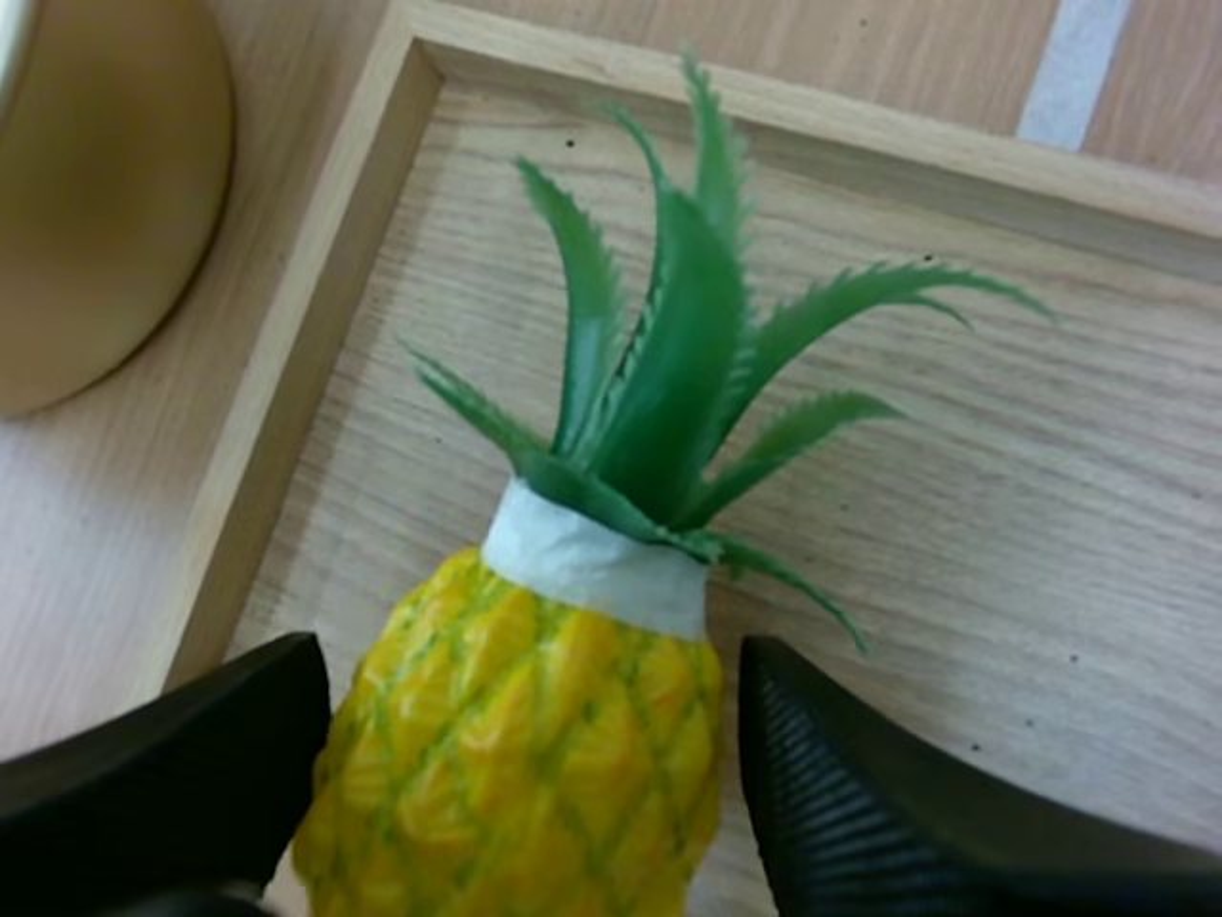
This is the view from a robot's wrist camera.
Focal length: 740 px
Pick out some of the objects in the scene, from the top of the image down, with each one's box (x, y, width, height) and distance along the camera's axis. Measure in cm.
beige round container: [0, 0, 233, 416]; 14.0 cm
wooden tray: [141, 0, 1081, 848]; 13.0 cm

